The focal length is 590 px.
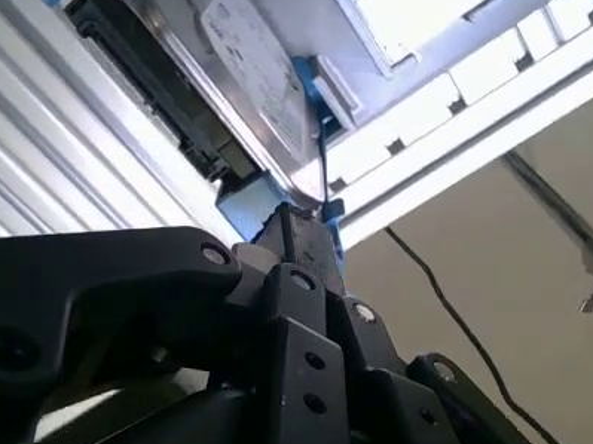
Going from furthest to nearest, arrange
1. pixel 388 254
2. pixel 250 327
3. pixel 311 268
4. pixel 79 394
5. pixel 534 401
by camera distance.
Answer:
pixel 534 401 > pixel 388 254 > pixel 311 268 > pixel 250 327 > pixel 79 394

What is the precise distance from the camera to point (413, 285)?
1.361m

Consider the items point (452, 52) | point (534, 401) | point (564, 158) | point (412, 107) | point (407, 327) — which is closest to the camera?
point (452, 52)

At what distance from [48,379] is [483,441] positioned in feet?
0.238

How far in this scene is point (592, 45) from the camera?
1.026ft

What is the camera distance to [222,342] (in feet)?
0.365

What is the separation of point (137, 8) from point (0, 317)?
10.4cm

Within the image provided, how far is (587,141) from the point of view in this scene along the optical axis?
46.72 inches

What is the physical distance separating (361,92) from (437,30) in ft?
0.155

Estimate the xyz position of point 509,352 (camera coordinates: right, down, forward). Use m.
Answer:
(0.531, 0.328, 1.468)

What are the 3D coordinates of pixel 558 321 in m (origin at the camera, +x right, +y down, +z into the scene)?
(0.630, 0.241, 1.422)

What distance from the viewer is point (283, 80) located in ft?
0.813

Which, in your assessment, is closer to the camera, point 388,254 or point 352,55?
point 352,55

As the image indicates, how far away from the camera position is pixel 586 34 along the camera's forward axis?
31.0 centimetres

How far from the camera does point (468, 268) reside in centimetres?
133.7

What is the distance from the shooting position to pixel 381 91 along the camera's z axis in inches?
12.19

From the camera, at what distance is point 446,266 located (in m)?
1.336

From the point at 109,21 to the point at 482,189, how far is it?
3.844ft

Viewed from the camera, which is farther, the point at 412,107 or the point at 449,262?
the point at 449,262

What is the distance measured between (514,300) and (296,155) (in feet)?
4.297

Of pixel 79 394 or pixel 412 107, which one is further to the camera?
pixel 412 107

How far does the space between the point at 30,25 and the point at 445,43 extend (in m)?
0.208

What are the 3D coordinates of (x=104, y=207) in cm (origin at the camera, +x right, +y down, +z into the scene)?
(-11.5, -0.9, 35.0)
